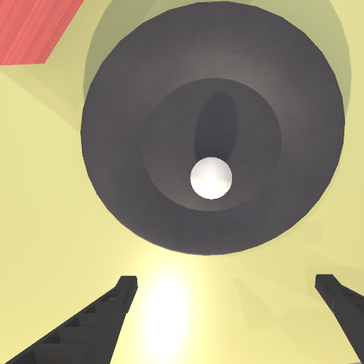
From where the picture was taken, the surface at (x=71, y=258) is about 31.4 cm away.
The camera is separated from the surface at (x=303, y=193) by 24.4 cm.
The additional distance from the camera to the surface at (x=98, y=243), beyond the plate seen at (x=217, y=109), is 8.2 cm.
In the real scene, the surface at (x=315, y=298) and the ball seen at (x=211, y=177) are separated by 27.8 cm, point to point.
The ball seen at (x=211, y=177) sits 21.0 cm from the camera.
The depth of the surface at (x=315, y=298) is 34.2 cm.
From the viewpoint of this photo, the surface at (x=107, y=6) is 19.1 cm away.
